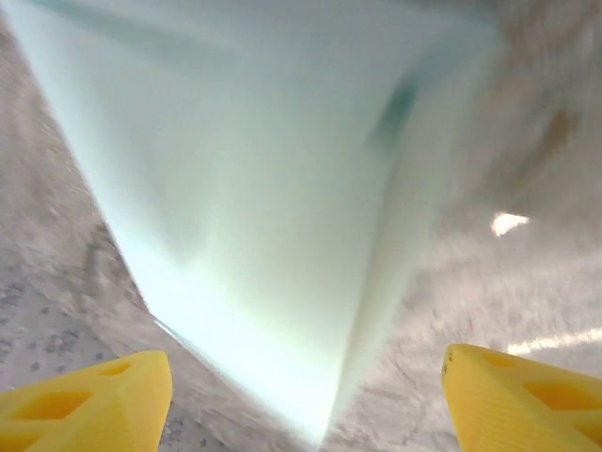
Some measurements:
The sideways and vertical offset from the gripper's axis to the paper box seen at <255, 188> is 1 inch to the left and 1 inch up.
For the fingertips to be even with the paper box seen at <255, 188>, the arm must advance 2 inches.
